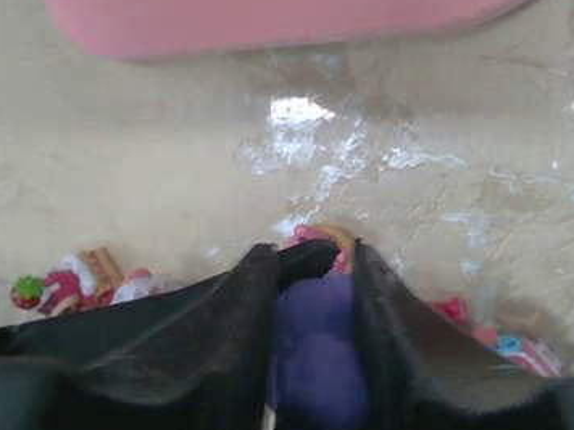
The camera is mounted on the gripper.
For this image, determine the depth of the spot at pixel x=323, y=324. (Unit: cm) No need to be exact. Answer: I'd say 13cm.
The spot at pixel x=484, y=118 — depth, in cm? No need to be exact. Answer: Estimated at 33cm.
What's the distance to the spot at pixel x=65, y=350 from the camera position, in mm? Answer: It's about 148mm away.
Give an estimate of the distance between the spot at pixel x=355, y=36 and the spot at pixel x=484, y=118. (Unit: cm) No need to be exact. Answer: About 8cm apart.
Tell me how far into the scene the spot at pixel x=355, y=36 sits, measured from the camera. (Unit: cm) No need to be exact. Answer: 35cm or so.
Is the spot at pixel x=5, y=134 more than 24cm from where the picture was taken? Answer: Yes.
